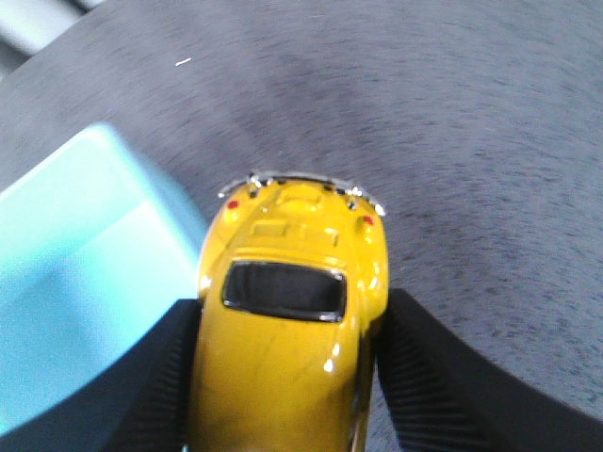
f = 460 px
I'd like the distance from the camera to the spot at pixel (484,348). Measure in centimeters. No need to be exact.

31 centimeters

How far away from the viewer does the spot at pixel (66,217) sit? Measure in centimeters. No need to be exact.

34 centimeters

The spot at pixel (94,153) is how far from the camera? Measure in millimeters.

304 millimeters

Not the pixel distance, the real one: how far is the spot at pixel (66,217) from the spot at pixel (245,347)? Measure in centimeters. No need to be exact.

30 centimeters

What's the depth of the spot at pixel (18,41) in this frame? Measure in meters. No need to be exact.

0.45 meters

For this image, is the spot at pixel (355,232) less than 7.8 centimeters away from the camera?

Nope

